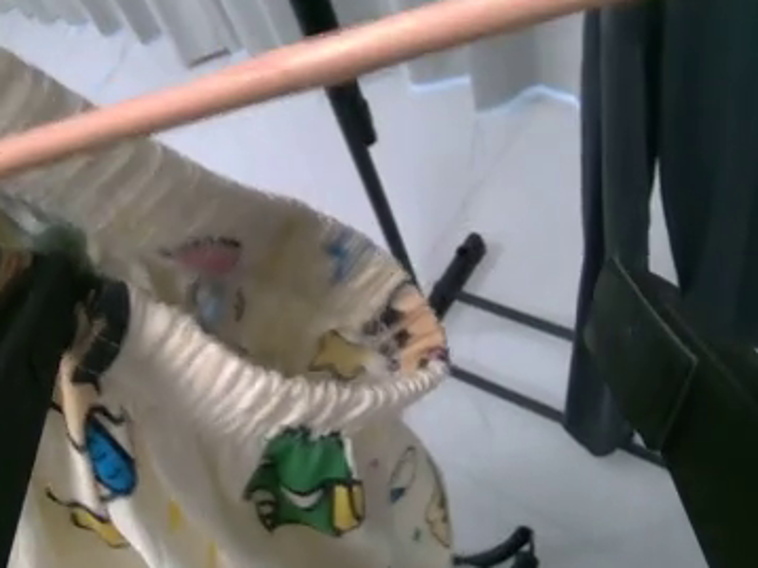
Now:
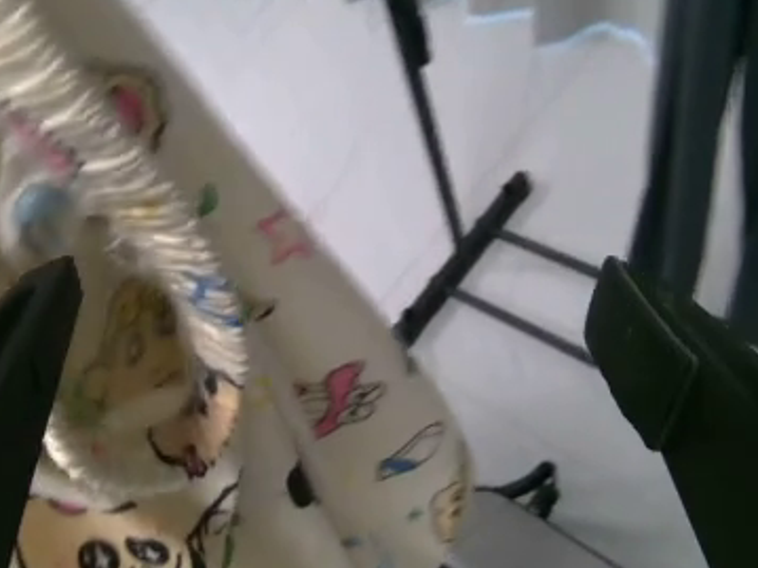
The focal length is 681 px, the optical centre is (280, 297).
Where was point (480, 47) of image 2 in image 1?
[423, 115]
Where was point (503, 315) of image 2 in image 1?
[470, 378]
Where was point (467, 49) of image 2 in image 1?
[411, 119]
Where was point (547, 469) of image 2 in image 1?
[524, 535]
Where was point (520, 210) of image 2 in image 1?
[476, 271]
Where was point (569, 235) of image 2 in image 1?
[525, 295]
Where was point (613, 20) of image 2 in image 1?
[546, 83]
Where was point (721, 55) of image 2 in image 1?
[638, 145]
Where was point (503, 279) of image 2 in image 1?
[465, 342]
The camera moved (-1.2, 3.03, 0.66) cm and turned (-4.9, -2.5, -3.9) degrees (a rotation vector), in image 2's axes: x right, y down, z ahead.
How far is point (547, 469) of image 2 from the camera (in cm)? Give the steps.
Same point in image 1: (524, 535)
Lens distortion: small
With the camera's turn undone = (524, 535) rotated by (4.9, 2.5, 3.9) degrees = (536, 491)
Shift in y = 491 - 469 = 22 px
Pixels from centre = 491 - 297 = 194 px
Depth = (focal length * move down - pixels from centre * move ahead) / shift = (681 * 3.03 - 194 * 0.66) / 22 = (2063.43 - 128.04) / 22 = 1935.39 / 22 = 88.0 cm
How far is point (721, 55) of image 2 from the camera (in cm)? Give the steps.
Same point in image 1: (638, 145)
Lens distortion: too large to triangulate
Estimated depth: about 41.9 cm
